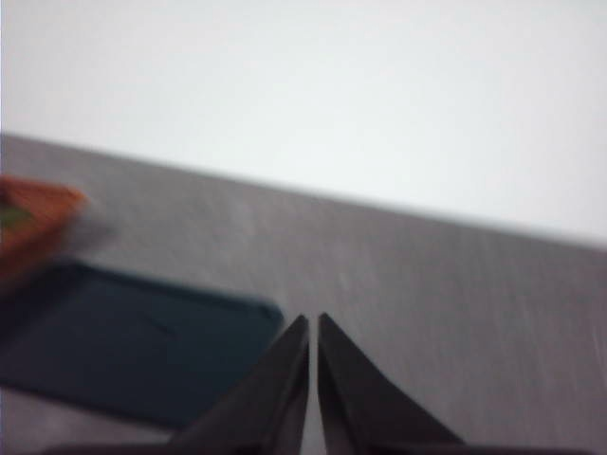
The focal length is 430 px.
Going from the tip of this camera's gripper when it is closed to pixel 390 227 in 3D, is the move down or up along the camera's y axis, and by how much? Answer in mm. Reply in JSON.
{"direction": "up", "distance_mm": 29}

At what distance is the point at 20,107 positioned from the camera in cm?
83.6

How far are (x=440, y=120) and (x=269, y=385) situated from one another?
26.12 inches

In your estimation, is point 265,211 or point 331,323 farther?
point 265,211

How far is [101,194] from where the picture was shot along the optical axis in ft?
2.15

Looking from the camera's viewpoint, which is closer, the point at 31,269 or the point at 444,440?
the point at 444,440

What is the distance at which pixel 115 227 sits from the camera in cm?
57.0

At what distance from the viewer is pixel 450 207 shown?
73.3cm

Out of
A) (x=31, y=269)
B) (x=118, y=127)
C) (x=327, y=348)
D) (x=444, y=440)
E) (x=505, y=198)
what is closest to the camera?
(x=444, y=440)

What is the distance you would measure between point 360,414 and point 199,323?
14.35 inches

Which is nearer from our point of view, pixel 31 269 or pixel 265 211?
pixel 31 269

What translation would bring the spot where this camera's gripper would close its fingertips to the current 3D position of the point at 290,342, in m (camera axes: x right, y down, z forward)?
(-0.006, -0.002, -0.021)

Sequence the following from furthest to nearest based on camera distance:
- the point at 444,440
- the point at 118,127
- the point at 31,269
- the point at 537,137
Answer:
the point at 118,127 → the point at 537,137 → the point at 31,269 → the point at 444,440

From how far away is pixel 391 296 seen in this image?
50.2 centimetres

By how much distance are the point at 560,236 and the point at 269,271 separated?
50.4 centimetres

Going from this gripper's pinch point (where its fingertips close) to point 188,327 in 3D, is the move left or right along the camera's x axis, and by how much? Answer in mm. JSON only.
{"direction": "left", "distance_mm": 118}

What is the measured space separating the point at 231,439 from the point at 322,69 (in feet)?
2.26

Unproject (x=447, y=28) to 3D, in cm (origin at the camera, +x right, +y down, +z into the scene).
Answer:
(19.8, -28.8, 62.7)

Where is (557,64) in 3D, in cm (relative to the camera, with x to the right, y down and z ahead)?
(34.8, -22.9, 60.8)

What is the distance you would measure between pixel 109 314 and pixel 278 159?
1.428 ft

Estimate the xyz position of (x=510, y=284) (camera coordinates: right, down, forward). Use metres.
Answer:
(0.259, 0.076, 0.558)

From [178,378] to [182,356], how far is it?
0.084ft

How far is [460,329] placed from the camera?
18.21 inches

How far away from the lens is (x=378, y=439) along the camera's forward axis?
2.62 inches

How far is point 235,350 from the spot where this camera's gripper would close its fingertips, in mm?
284

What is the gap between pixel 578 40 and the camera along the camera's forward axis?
590 mm

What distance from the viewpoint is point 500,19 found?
1.986ft
